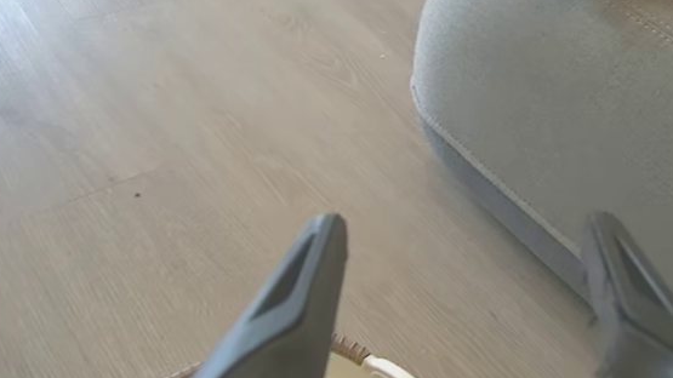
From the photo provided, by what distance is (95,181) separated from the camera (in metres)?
0.72

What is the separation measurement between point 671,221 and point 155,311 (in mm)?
475

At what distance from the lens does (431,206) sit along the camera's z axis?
0.72 metres

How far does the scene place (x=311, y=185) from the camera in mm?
732

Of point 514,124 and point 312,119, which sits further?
point 312,119

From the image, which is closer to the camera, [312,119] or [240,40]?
[312,119]

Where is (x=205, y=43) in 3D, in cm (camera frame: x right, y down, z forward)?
(-18.1, -20.8, 89.4)

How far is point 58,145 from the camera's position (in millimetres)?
745

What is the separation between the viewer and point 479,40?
53.2 cm

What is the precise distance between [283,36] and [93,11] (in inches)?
10.09

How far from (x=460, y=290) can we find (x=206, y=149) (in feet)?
1.13

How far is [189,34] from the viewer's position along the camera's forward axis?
35.44 inches

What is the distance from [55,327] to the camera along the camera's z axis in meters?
0.60

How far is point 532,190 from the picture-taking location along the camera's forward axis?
55.1 centimetres

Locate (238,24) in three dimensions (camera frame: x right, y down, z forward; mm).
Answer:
(-144, -246, 929)

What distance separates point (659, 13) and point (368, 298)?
396 mm

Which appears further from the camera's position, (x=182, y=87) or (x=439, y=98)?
(x=182, y=87)

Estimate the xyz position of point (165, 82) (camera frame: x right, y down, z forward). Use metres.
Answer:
(-0.216, -0.139, 0.830)

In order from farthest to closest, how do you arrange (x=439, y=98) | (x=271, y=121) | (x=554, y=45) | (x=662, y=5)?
(x=271, y=121) > (x=439, y=98) > (x=554, y=45) > (x=662, y=5)

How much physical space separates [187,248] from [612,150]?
1.433 ft

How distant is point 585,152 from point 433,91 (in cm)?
19.2

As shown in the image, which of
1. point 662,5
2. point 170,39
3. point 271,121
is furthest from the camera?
point 170,39

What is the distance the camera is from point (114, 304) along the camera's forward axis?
0.62m
